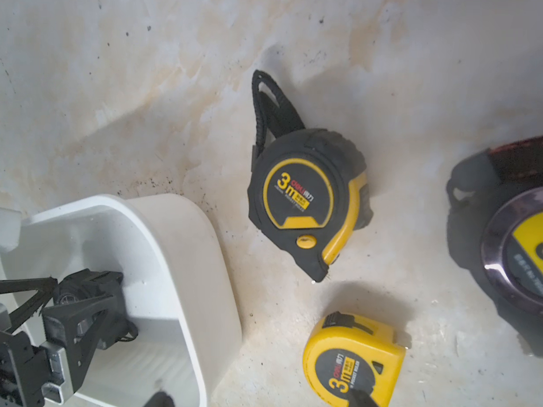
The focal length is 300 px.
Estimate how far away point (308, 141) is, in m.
0.144
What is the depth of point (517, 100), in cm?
12.4
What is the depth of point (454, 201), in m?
0.136
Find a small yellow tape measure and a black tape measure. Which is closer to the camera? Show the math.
Small yellow tape measure: at (351, 355), depth ≈ 17.4 cm
Black tape measure: at (307, 191), depth ≈ 14.9 cm
Comparison: 14.9 < 17.4
Answer: black tape measure
